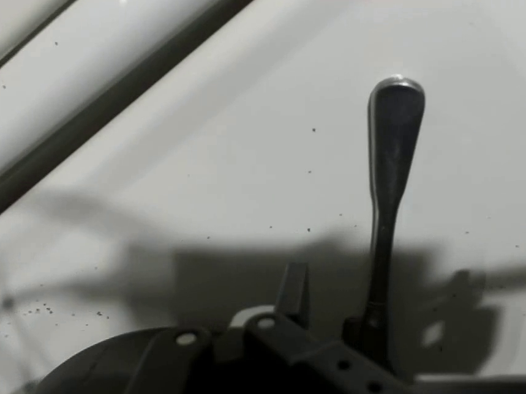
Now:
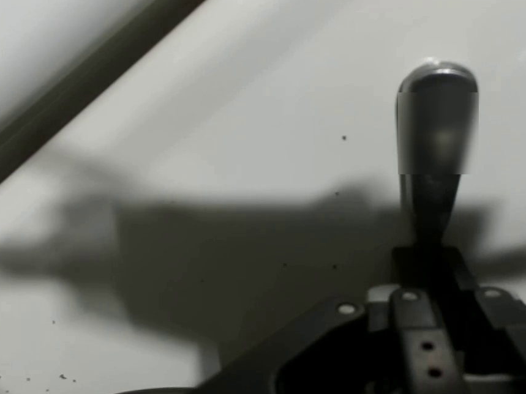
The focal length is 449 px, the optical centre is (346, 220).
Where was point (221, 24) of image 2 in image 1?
[230, 46]
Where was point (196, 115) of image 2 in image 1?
[210, 111]
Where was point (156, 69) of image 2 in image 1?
[183, 77]
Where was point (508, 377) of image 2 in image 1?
on the gripper
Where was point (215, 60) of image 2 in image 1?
[225, 71]
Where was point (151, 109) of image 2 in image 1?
[178, 106]
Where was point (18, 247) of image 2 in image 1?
[75, 206]
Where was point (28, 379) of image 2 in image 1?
[73, 314]
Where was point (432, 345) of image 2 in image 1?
on the gripper
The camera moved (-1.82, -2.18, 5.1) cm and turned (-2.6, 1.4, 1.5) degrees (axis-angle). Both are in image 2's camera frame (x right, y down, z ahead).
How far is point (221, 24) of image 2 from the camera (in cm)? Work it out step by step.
Same point in image 1: (230, 46)
Lens distortion: small
Corrected for the turn = (230, 46) rotated by (2.6, -1.4, -1.5) degrees = (211, 24)
Disparity in x = 211 - 221 = -10 px
Pixels from centre = 211 - 346 = -135 px
Depth = (focal length × move right - pixels from centre × move ahead) / disparity = (449 × (-1.82) - (-135) × 5.1) / (-10) = (-817.18 - (-688.5)) / (-10) = -128.68 / (-10) = 12.9 cm
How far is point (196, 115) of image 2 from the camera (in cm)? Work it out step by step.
Same point in image 1: (210, 111)
Lens distortion: small
Corrected for the turn = (210, 111) rotated by (2.6, -1.4, -1.5) degrees = (193, 92)
Disparity in y = 92 - 115 = -23 px
Pixels from centre = 92 - 220 = -128 px
Depth = (focal length × move down - pixels from centre × move ahead) / disparity = (449 × (-2.18) - (-128) × 5.1) / (-23) = (-978.82 - (-652.8)) / (-23) = -326.02 / (-23) = 14.2 cm
